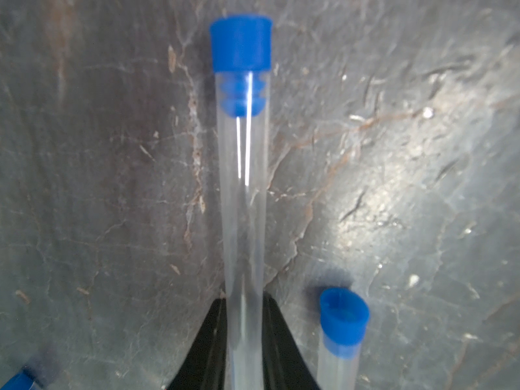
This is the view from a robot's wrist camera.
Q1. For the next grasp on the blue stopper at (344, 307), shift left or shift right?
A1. Right.

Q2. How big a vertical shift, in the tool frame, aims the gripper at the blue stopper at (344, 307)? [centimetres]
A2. 1.5 centimetres up.

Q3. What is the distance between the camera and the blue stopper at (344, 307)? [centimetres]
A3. Around 8.1 centimetres.

